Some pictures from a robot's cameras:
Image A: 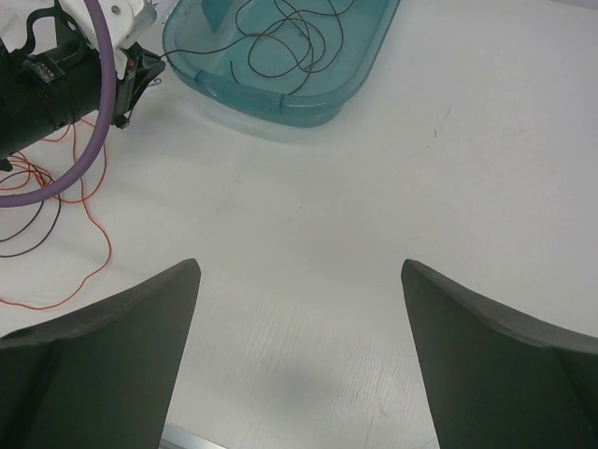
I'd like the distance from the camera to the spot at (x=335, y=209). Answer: 0.429 m
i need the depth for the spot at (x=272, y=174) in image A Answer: 0.448 m
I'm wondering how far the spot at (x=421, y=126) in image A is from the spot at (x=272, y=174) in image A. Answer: 0.203 m
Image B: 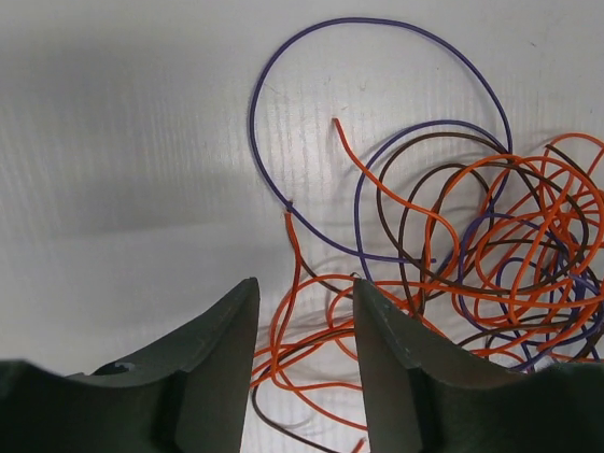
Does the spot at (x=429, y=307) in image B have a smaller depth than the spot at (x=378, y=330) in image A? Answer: yep
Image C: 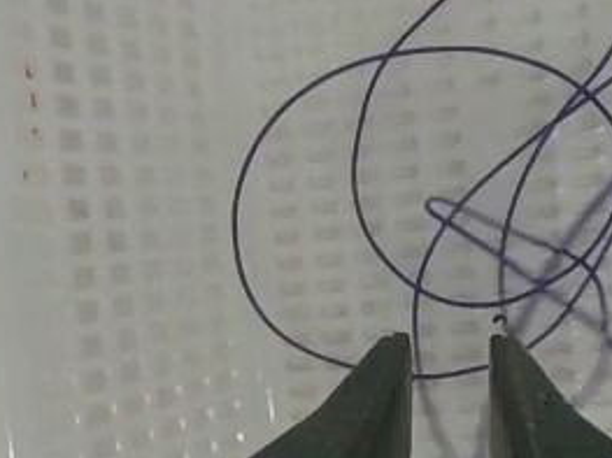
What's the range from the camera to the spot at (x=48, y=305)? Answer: 0.282 m
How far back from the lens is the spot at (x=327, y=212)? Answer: 0.334 m
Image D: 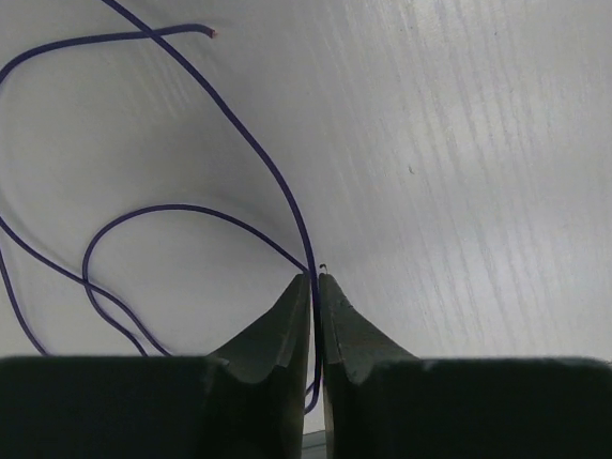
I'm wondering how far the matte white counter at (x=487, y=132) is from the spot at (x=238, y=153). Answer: 0.082 m
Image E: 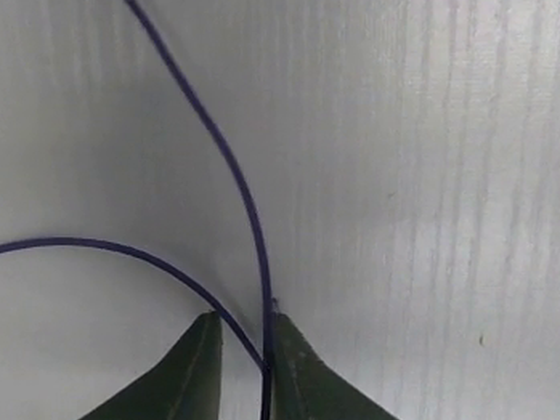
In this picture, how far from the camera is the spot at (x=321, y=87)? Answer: 0.131 m
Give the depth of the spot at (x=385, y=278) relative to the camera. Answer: 0.144 m
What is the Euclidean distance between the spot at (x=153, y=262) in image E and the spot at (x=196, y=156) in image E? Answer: 0.027 m
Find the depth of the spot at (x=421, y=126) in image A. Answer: 0.468 m
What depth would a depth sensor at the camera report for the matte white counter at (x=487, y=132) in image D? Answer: 0.135 m
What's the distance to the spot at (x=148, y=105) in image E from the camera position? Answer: 0.134 m
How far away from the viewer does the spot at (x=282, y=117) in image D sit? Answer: 0.136 m
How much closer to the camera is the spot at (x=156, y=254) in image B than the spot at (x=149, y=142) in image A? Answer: 0.305 m
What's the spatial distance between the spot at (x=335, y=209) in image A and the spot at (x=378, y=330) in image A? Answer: 0.144 m
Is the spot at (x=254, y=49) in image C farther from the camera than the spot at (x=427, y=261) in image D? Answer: yep
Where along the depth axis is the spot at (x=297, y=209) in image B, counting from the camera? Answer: 0.175 m
